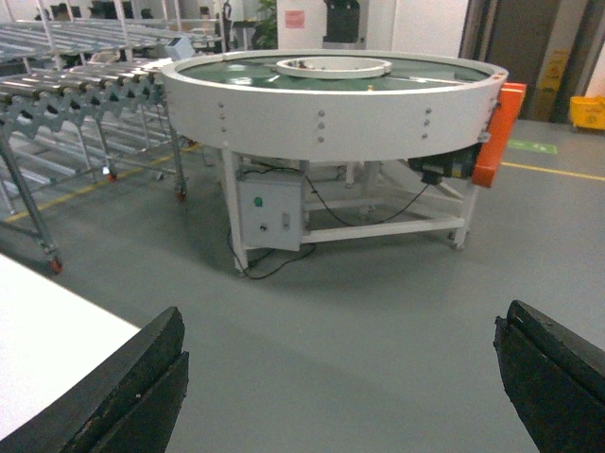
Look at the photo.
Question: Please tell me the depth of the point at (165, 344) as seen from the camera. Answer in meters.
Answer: about 0.09 m

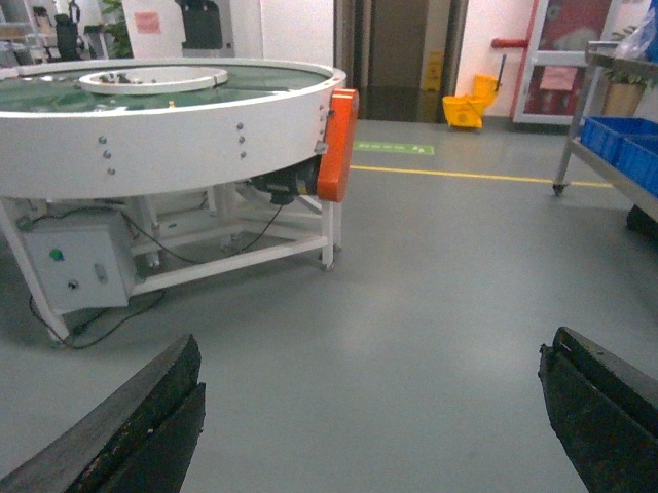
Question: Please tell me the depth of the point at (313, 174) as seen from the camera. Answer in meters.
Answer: about 1.59 m

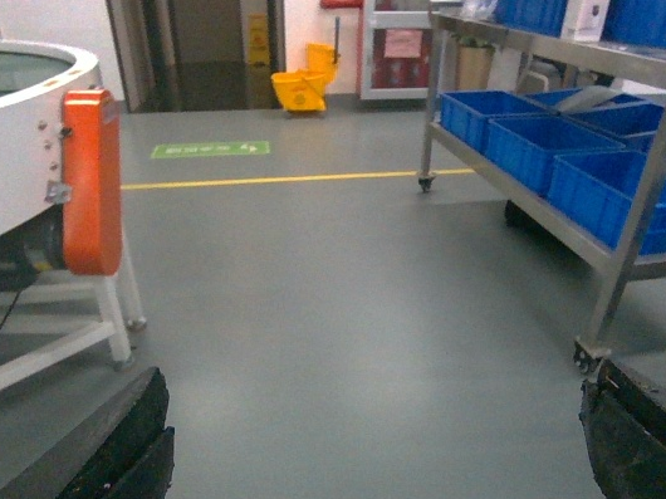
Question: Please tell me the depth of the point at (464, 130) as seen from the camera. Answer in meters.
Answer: about 2.29 m

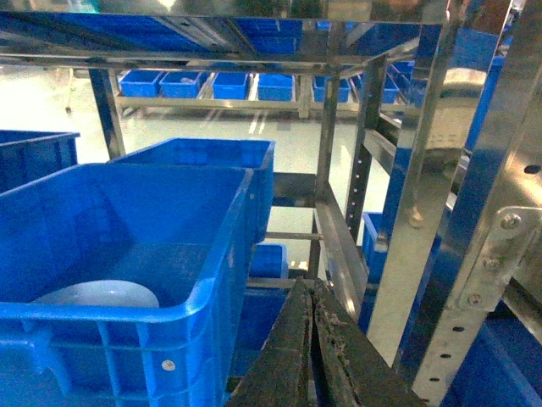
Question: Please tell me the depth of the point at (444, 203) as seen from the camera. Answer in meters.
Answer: about 0.28 m

